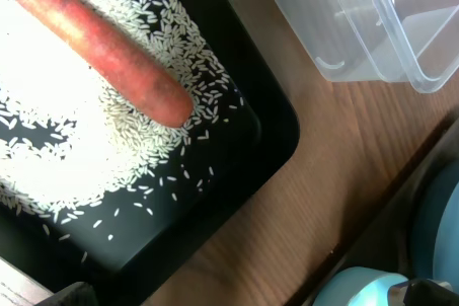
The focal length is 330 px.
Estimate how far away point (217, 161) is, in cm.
25.3
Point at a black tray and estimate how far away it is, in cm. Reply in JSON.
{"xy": [127, 269], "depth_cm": 23.2}
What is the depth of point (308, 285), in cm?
32.9
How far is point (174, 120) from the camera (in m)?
0.21
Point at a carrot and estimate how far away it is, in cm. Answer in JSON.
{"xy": [139, 77], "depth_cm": 18.9}
